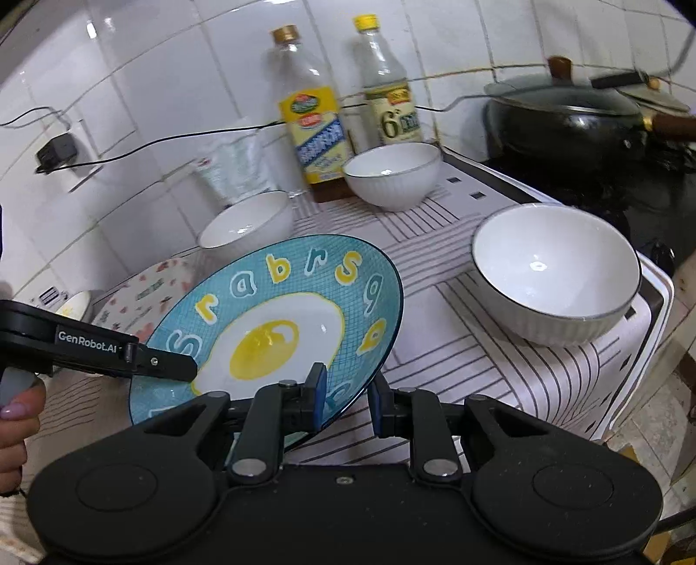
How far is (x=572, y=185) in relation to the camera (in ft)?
1.10

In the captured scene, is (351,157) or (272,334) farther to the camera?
(351,157)

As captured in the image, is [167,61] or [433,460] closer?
[433,460]

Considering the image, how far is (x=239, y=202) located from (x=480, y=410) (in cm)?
43.2

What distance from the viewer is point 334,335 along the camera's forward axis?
19.1 cm

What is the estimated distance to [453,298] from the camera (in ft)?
0.83

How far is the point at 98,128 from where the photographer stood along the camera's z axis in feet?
1.10

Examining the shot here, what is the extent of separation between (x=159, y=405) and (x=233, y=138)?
381 millimetres

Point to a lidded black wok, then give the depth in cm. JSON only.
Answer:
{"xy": [566, 117], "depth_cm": 27.2}

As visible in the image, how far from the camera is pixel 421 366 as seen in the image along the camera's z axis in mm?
216

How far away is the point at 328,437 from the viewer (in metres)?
0.19

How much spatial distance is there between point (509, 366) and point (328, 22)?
1.654 feet

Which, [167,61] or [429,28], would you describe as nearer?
[167,61]

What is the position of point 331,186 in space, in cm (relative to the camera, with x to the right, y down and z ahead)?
(-1.8, -15.9, 44.0)

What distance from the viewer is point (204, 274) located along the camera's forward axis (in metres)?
0.41

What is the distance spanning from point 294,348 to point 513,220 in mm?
181

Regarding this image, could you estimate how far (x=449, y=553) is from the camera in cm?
3.5

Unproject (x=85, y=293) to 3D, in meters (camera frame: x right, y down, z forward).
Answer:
(-0.479, -0.010, 0.457)
